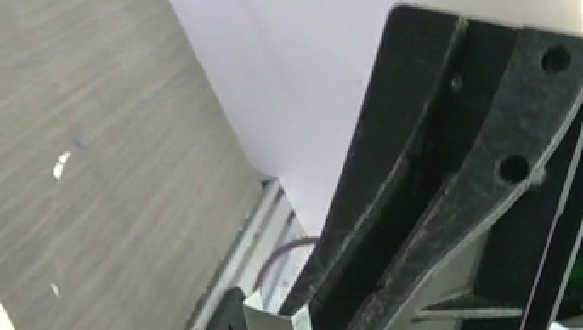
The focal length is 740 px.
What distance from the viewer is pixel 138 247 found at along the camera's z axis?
534mm

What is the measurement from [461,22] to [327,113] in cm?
57.1

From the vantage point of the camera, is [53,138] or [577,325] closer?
[577,325]

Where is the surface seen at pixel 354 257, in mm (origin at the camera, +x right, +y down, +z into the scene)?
(16, 23, 179)

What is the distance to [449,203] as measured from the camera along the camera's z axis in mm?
180

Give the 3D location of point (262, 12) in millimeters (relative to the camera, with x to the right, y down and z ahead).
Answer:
(-27, -147, 748)

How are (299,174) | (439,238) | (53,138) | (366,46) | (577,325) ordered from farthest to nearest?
(299,174)
(366,46)
(53,138)
(577,325)
(439,238)

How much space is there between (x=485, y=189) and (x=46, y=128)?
1.217ft

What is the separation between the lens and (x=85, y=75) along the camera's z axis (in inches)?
21.81

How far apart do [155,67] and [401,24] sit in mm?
472

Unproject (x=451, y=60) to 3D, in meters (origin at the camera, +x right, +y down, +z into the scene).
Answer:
(0.045, -0.029, 0.209)

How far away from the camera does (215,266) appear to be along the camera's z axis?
0.63 meters

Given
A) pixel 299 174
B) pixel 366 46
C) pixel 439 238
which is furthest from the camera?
pixel 299 174

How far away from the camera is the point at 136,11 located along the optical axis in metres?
0.67

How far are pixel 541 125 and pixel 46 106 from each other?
38.4 cm

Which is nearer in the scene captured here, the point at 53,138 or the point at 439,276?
the point at 439,276

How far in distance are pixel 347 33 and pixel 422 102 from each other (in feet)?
1.80

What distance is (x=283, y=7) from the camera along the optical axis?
0.74 m

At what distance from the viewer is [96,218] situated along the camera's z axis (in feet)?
1.65

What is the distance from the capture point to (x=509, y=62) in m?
0.21

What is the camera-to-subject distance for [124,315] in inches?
19.35

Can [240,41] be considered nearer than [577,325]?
No
